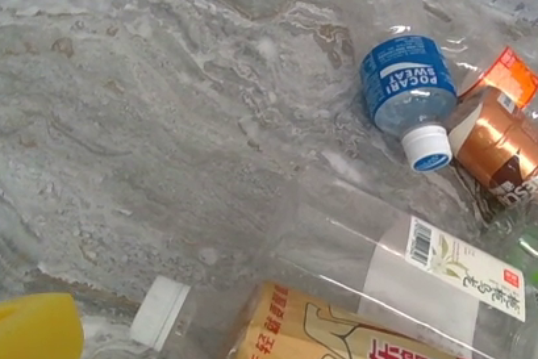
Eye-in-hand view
the white cap at (154, 320) est. width ... 1.6 centimeters
depth of the white cap at (154, 320) ... 22.2 centimeters
the blue-labelled bottle at (405, 76) depth from viewpoint ... 35.2 centimeters
